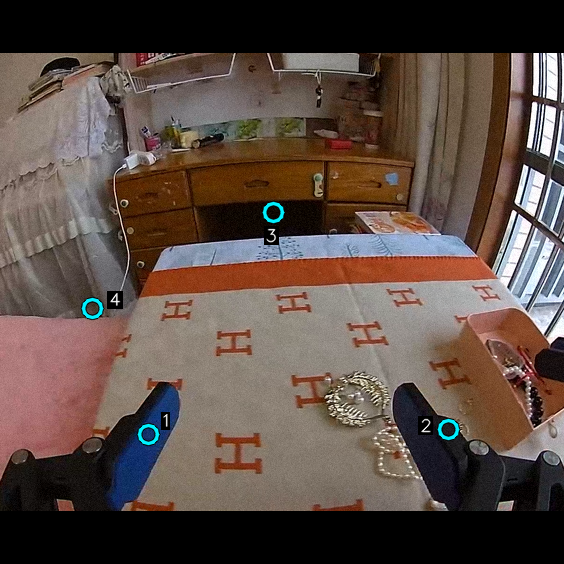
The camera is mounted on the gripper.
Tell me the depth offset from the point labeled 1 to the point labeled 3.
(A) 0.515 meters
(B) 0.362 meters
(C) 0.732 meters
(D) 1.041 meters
D
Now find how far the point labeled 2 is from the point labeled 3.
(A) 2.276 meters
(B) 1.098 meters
B
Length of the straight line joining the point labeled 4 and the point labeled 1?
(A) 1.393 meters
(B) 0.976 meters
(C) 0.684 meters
A
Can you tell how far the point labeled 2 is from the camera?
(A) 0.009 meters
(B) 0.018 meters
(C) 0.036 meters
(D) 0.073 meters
D
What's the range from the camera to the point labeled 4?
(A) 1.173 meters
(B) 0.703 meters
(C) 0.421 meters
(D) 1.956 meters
A
